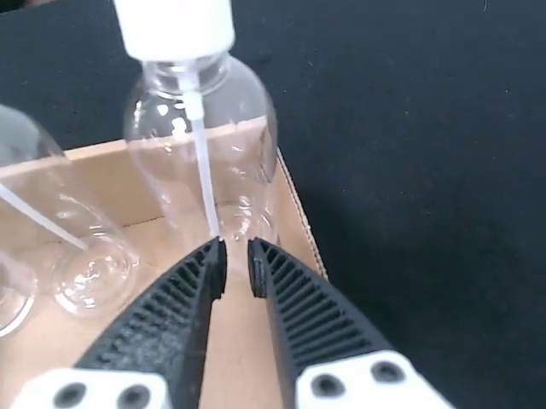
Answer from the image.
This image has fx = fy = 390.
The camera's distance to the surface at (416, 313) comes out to 15.4 cm.
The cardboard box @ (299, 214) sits 12.6 cm from the camera.
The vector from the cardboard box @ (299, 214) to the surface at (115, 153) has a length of 7.1 cm.
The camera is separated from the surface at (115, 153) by 14.1 cm.
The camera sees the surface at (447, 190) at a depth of 18.0 cm.
